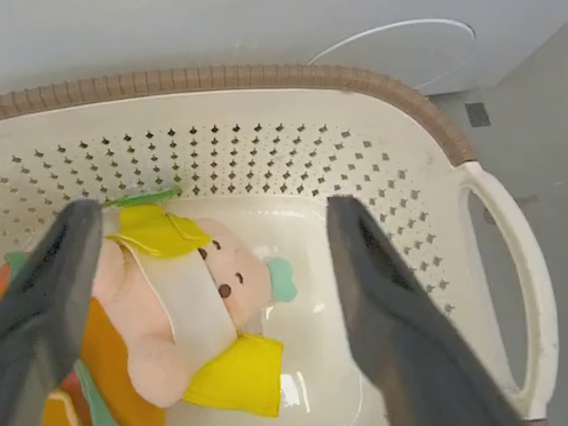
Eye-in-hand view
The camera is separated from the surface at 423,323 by 79 millimeters.
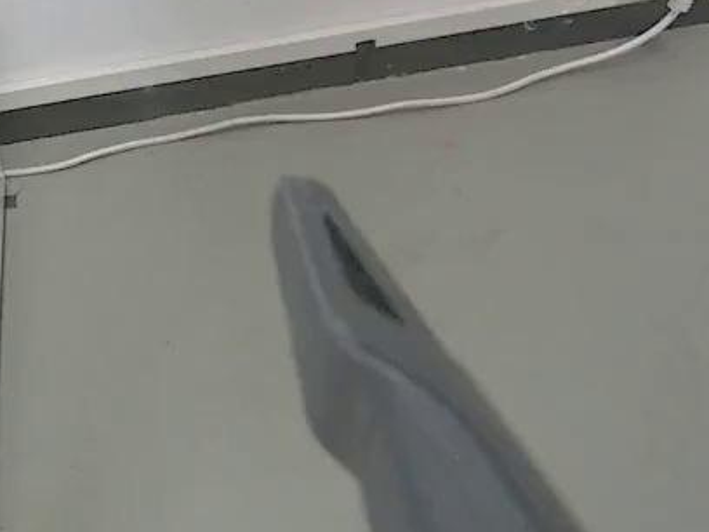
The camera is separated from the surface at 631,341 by 717 millimeters.
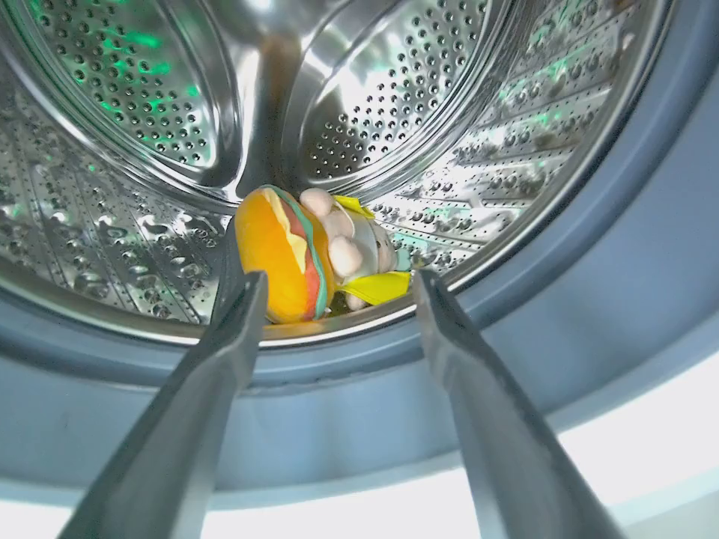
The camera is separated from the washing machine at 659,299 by 130 millimeters.
